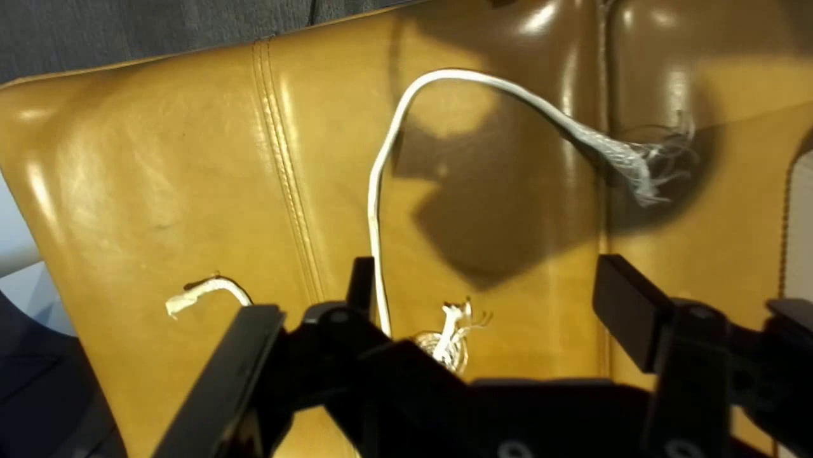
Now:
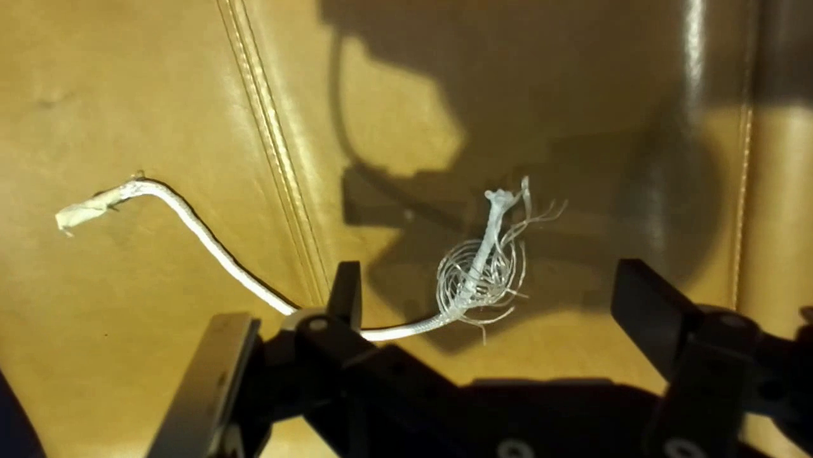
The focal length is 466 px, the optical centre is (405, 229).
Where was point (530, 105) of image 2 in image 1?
[471, 256]
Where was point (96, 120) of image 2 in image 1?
[192, 240]
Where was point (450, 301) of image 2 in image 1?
hidden
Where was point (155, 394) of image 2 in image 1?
hidden
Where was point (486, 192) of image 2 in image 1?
[444, 307]
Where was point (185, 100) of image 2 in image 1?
[252, 232]
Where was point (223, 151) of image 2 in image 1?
[274, 265]
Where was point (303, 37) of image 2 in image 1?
[331, 202]
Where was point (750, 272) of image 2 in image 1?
[612, 369]
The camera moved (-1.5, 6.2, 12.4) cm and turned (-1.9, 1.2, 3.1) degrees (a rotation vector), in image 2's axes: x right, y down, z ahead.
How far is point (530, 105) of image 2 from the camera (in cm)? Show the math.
Match in image 1: (471, 256)
Lens distortion: small
Corrected for the turn = (471, 256) rotated by (1.9, -1.2, -3.1) degrees = (462, 237)
Parallax in y = 237 - 105 = 132 px
Pixels from centre = 237 - 229 = 8 px
Depth = (focal length * move down - pixels from centre * move ahead) / parallax = (466 * 6.2 - 8 * 12.4) / 132 = (2889.2 - 99.2) / 132 = 2790 / 132 = 21.1 cm
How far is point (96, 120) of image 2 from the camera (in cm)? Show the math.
Match in image 1: (192, 240)
Lens distortion: small
Corrected for the turn = (192, 240) rotated by (1.9, -1.2, -3.1) degrees = (181, 236)
Parallax in y = 236 - 120 = 116 px
Pixels from centre = 236 - 229 = 7 px
Depth = (focal length * move down - pixels from centre * move ahead) / parallax = (466 * 6.2 - 7 * 12.4) / 116 = (2889.2 - 86.8) / 116 = 2802.4 / 116 = 24.2 cm
